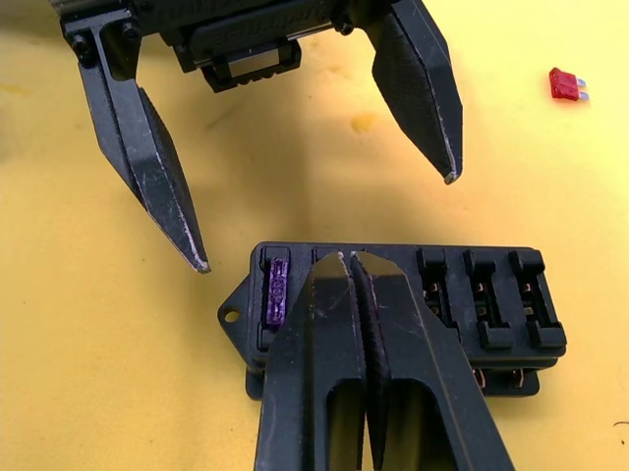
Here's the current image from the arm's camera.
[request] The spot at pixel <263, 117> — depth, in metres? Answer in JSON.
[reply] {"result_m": 0.168}
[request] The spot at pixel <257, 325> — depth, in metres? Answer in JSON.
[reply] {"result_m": 0.110}
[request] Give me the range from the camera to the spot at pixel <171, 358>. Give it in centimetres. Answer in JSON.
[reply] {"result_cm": 12.2}
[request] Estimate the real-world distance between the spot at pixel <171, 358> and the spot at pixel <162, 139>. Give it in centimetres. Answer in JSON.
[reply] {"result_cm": 6.8}
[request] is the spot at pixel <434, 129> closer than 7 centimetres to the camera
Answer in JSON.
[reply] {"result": false}
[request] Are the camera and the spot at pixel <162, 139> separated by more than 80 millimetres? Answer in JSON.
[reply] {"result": true}
